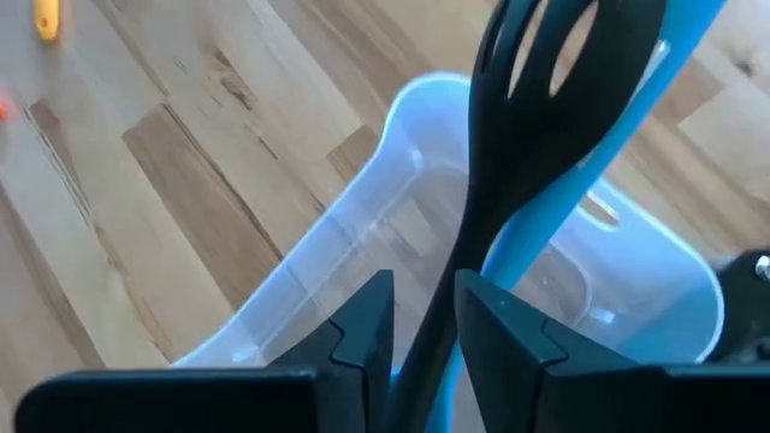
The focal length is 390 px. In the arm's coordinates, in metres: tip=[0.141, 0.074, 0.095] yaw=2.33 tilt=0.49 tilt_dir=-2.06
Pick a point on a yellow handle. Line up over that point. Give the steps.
Yellow handle: at (49, 35)
Spot straight below the gripper: (444, 270)
Error right in the picture ≈ -0.268 m
Error up in the picture ≈ 0.159 m
Picture right, in the arm's axes = (cos(yaw), sin(yaw)) = (cos(2.33), sin(2.33)) = (-0.688, 0.725)
Picture up, in the arm's axes = (-sin(yaw), cos(yaw)) = (-0.725, -0.688)
Move = error right * picture right + error up * picture up = -0.268 * (-0.688, 0.725) + 0.159 * (-0.725, -0.688) = (0.069, -0.304) m
Goal = tip + move = (0.141, 0.074) + (0.069, -0.304) = (0.210, -0.230) m
Distance to move = sqrt(0.069^2 + (-0.304)^2) = 0.312 m
Lined up already (within 0.02 m)? 0.312 >= 0.02, so no
